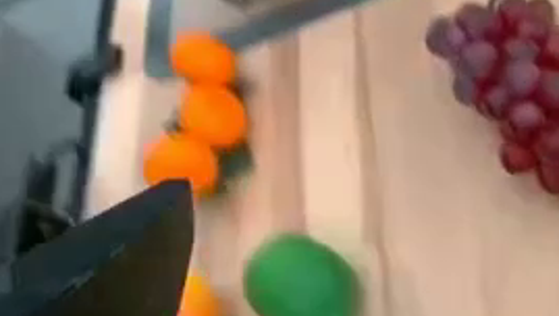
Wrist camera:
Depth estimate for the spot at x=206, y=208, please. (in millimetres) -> 437 mm
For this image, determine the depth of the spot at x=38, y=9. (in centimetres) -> 235.6 cm
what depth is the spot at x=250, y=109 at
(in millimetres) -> 449 mm
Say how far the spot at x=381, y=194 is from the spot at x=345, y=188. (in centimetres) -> 2.3 cm
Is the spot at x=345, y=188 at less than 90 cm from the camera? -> Yep
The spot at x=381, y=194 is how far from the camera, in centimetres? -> 36.9 cm
